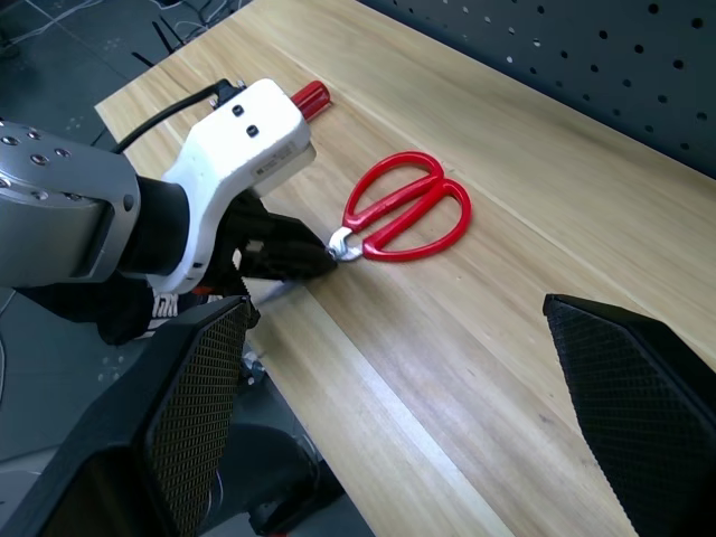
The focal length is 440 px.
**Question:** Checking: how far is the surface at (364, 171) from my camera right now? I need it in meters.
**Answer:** Approximately 0.35 m.

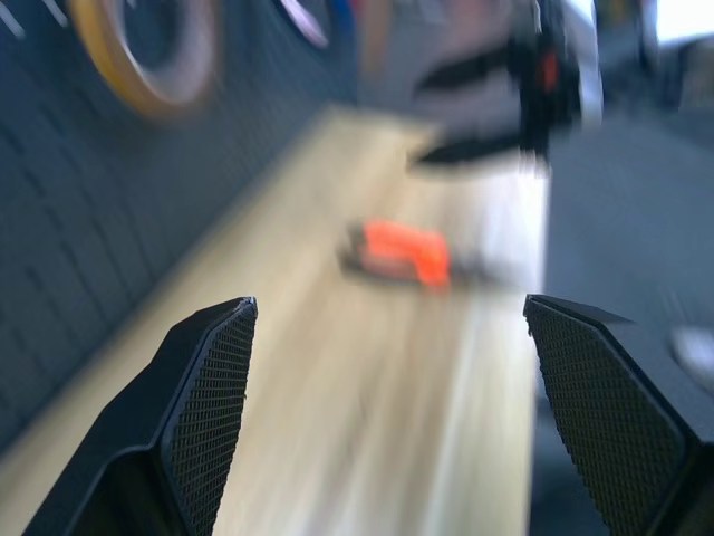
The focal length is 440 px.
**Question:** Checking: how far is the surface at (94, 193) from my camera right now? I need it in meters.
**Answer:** Approximately 0.27 m.

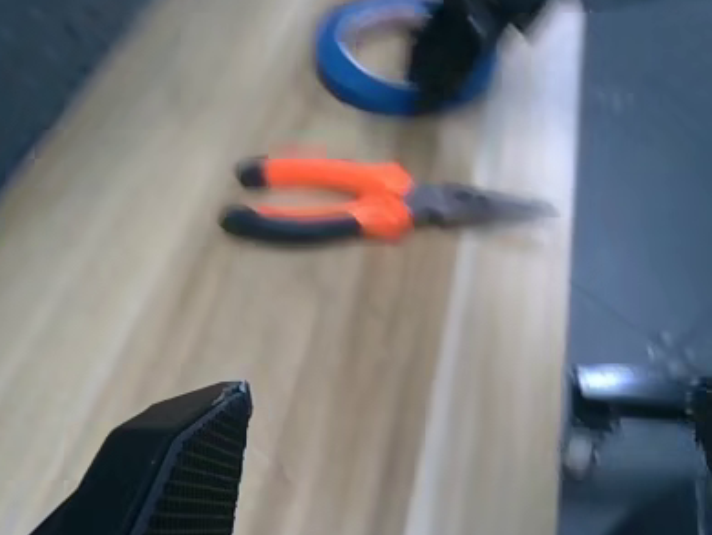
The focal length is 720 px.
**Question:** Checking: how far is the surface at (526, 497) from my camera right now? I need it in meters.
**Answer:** Approximately 0.26 m.

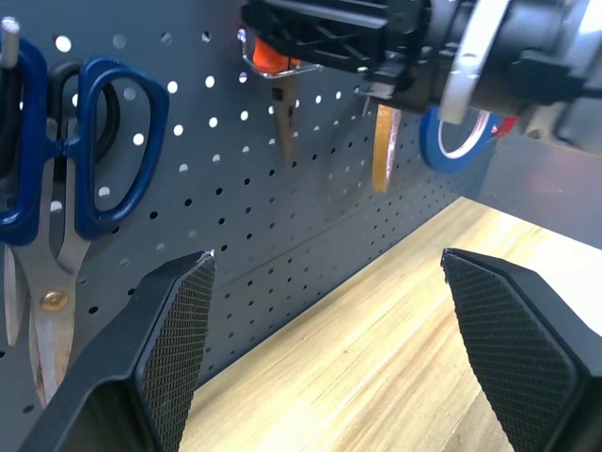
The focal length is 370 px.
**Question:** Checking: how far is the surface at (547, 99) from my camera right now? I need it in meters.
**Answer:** Approximately 0.14 m.

